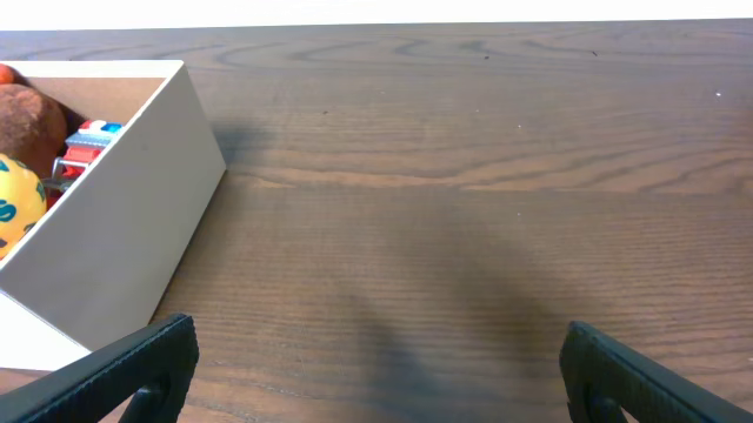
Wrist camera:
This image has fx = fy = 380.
Q: How far is it from the fingertips to the box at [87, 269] (inches)? Format: JSON
A: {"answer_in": 6.9}
Q: Distance of the ball at [21, 189] from the gripper fingertips (inches)? Format: JSON
A: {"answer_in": 8.8}
